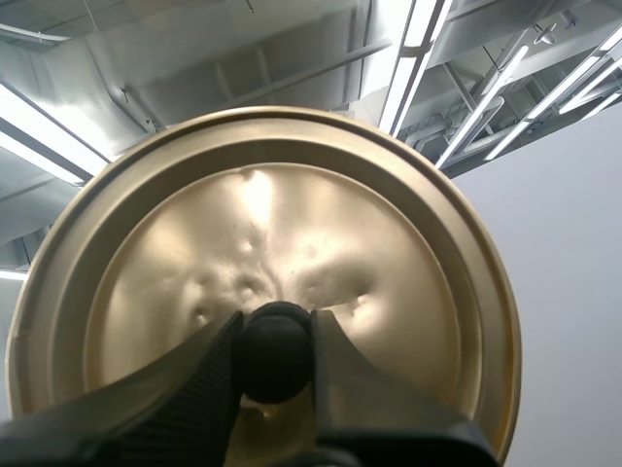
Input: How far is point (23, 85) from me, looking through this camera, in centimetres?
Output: 189.6
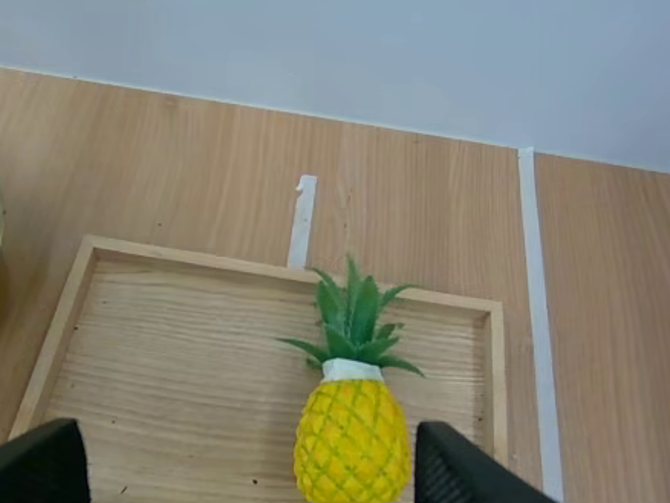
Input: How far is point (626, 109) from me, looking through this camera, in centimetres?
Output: 42.8
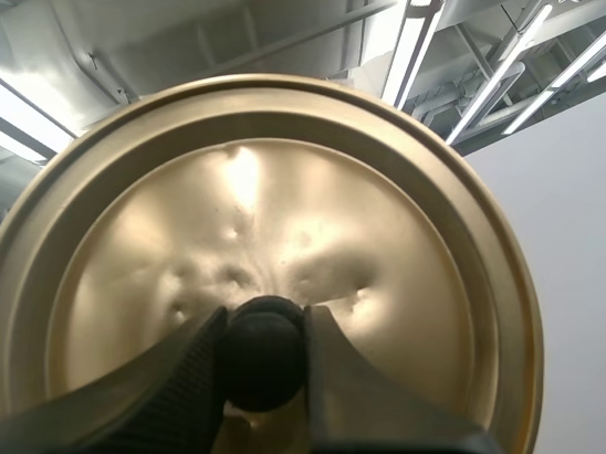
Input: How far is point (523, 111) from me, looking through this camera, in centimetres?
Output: 416.7
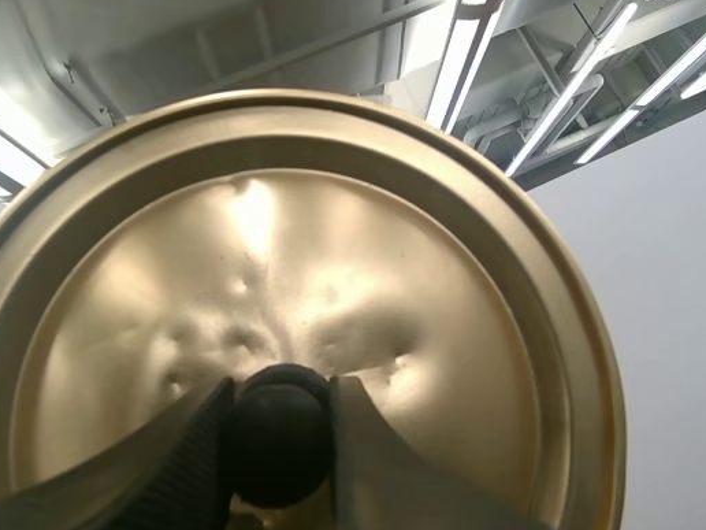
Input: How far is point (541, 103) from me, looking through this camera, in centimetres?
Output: 412.3
